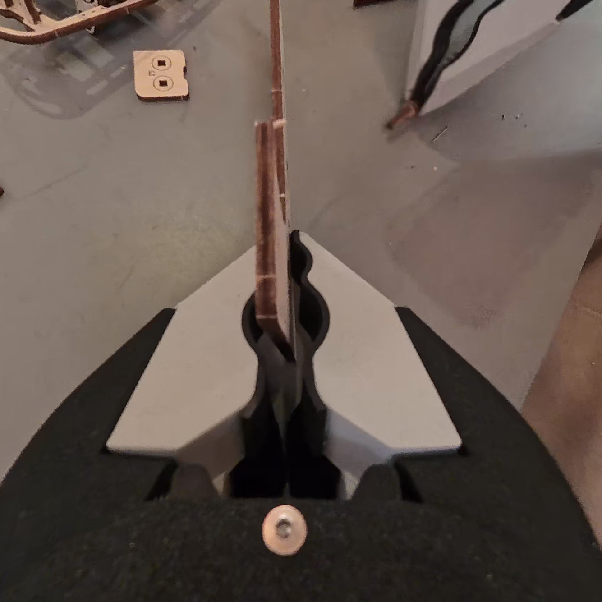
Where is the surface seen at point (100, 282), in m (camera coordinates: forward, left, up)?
(0.147, 0.083, 0.009)

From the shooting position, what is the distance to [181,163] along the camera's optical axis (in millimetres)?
164

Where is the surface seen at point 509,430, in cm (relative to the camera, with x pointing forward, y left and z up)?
(7.0, -3.8, -2.3)

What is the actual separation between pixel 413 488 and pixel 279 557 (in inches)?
0.96

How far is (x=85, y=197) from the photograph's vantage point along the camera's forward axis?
0.15m

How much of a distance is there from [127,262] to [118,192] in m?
0.03

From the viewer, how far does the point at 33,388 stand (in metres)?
0.13

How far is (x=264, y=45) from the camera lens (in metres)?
0.19

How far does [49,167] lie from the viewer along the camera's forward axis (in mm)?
155

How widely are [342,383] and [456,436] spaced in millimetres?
23

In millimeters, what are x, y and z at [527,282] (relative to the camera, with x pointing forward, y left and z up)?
(174, -106, 10)

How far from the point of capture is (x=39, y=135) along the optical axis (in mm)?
158

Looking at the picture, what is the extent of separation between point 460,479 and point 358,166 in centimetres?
15.1

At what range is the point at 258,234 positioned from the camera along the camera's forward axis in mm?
70

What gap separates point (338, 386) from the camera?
7.7cm

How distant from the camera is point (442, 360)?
0.275ft

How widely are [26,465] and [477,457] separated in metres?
0.08
